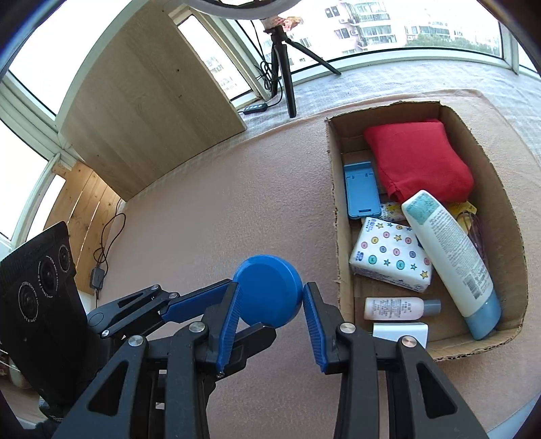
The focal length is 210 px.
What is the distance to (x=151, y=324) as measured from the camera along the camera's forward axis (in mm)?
117

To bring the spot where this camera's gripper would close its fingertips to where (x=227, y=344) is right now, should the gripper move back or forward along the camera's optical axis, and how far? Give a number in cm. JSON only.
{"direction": "back", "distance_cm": 5.6}

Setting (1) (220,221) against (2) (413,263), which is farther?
(1) (220,221)

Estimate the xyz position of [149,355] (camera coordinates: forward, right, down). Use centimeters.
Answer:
(6.1, -4.7, 4.7)

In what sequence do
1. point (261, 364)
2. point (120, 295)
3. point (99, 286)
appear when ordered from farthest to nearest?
point (99, 286)
point (120, 295)
point (261, 364)

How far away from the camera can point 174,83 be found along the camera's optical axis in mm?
314

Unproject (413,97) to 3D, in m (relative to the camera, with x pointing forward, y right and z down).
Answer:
(0.242, 0.250, -0.241)

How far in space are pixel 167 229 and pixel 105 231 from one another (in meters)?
0.459

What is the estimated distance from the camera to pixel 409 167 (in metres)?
0.159

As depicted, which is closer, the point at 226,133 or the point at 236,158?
the point at 236,158

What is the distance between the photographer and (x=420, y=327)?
0.115m

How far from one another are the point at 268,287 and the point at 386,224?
0.413 feet

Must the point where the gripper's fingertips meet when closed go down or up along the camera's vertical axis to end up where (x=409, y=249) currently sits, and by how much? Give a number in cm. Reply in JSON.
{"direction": "up", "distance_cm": 2.4}

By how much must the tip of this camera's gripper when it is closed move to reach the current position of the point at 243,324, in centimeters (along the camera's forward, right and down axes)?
(9.8, -3.4, 6.9)

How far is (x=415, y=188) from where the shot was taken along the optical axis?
152mm

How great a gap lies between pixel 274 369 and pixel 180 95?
1.654ft

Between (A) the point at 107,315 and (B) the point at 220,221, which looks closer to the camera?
(A) the point at 107,315

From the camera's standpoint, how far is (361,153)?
0.243 m

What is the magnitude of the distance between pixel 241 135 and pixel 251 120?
47 millimetres

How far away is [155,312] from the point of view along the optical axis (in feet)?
0.392

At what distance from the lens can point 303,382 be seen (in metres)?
0.169

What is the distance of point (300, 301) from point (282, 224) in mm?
157

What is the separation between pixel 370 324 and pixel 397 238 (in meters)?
0.079

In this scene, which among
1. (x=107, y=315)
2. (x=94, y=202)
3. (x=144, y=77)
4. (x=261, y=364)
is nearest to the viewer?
(x=107, y=315)

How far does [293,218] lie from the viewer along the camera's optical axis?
25.7cm

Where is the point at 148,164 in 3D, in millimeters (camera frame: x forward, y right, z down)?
(494, -350, -197)

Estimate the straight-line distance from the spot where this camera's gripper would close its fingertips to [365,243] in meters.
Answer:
0.093
